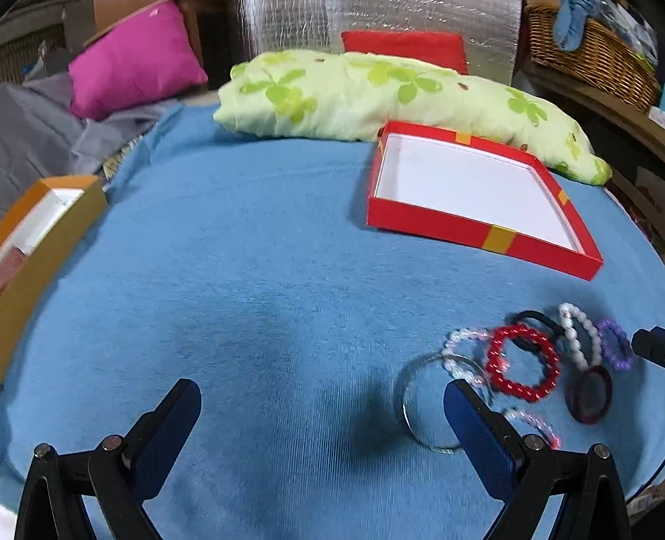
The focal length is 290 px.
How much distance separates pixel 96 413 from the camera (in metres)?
0.14

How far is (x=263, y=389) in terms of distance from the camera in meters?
0.16

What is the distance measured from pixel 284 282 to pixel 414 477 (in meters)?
0.17

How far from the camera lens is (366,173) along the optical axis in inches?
13.73

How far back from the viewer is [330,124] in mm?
412

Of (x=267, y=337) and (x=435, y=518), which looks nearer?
(x=435, y=518)

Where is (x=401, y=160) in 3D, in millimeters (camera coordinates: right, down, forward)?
(95, -152, 368)

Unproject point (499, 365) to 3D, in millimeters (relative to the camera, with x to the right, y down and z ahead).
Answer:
(112, 60, 160)

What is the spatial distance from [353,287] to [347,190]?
0.474 ft

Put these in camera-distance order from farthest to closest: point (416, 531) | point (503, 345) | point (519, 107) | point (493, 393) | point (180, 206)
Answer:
1. point (519, 107)
2. point (180, 206)
3. point (503, 345)
4. point (493, 393)
5. point (416, 531)

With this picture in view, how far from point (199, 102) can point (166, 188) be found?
14.70 inches

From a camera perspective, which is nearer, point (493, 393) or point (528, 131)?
point (493, 393)

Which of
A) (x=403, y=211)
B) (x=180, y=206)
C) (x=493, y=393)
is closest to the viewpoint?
(x=493, y=393)

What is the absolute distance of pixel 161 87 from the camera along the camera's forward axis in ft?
1.74

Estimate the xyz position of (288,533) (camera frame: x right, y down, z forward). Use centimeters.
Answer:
(-2.3, 14.7, 10.8)

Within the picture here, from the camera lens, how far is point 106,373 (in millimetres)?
166

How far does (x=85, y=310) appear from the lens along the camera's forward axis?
0.21 meters

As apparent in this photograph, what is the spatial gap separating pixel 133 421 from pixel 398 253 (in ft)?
0.82

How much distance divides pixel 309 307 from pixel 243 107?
37.0cm

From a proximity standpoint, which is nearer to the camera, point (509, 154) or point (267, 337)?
point (267, 337)

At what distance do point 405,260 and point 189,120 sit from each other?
545mm

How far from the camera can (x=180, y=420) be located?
0.259 ft

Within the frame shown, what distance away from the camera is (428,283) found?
0.22 meters
